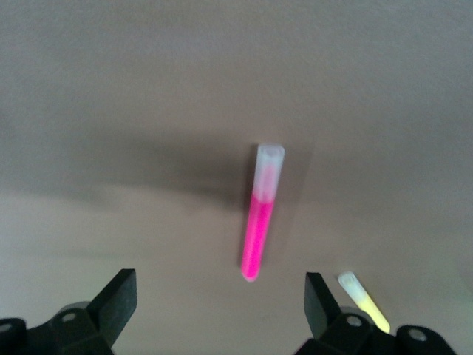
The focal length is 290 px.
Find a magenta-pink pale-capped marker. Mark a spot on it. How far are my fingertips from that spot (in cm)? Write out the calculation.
Where the fingertips would meet: at (220, 289), depth ≈ 16.4 cm
Magenta-pink pale-capped marker: at (259, 222), depth ≈ 20.1 cm
Forward = object depth − fingertip depth = 20.1 − 16.4 = 3.7 cm
Right of the fingertips ≈ 2.5 cm
Down from the fingertips ≈ -3.3 cm
Distance = √(forward² + right² + down²) = √(3.7² + 2.5² + (-3.3)²) = 5.6 cm
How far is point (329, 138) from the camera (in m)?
0.168
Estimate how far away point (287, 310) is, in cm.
31.0
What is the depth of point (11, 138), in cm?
16.6
